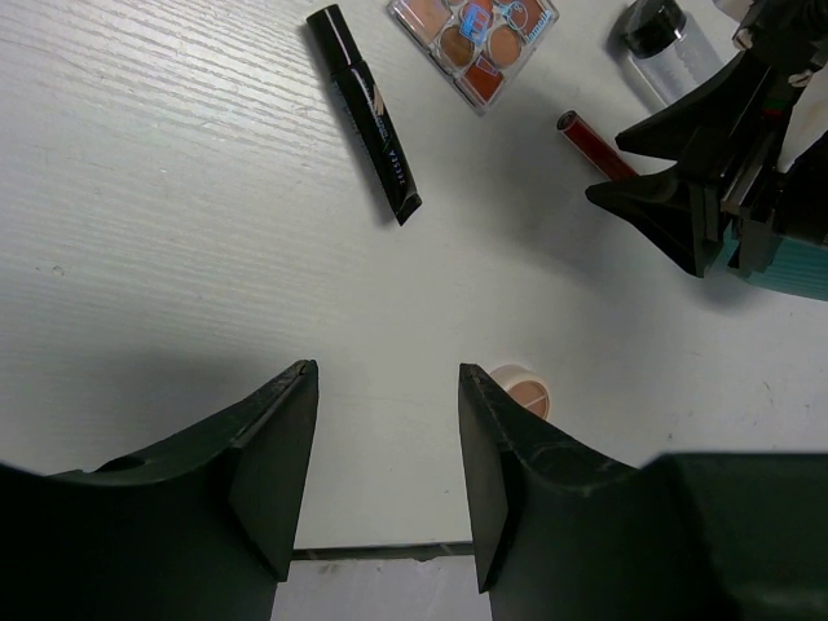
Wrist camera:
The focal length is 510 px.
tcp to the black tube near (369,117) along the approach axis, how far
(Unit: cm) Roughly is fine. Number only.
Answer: 13
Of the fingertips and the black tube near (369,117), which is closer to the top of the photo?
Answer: the black tube near (369,117)
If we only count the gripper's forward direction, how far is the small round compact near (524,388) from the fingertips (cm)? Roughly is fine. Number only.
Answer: 8
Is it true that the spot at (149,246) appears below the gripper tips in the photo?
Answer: no
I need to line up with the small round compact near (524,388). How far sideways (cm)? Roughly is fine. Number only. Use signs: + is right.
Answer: +8
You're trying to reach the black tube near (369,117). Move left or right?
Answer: left
